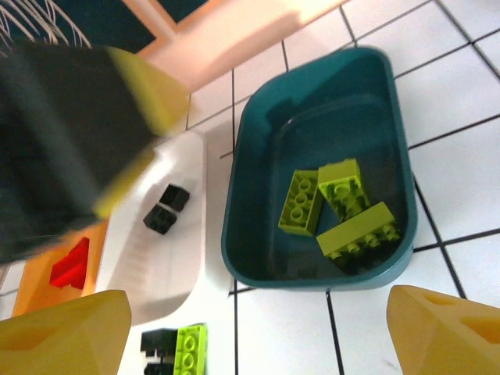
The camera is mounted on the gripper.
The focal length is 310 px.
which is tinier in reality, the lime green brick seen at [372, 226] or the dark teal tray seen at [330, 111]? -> The lime green brick.
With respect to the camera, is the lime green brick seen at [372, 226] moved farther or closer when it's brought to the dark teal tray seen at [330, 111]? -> Farther.
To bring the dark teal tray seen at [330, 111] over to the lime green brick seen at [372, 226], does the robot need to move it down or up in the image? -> Down.
